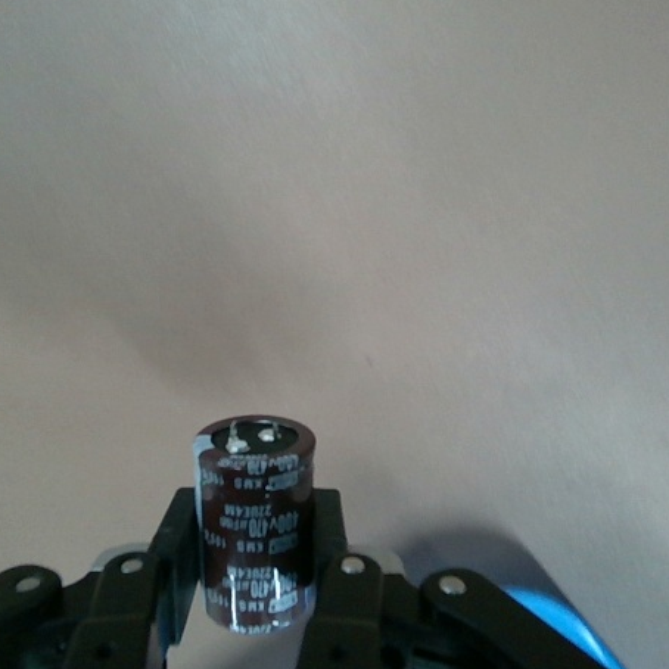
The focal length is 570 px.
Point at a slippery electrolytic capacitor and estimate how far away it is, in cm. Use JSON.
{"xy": [257, 535], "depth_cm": 12.9}
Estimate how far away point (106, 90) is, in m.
0.229
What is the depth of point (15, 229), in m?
0.243
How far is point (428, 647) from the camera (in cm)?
10.6
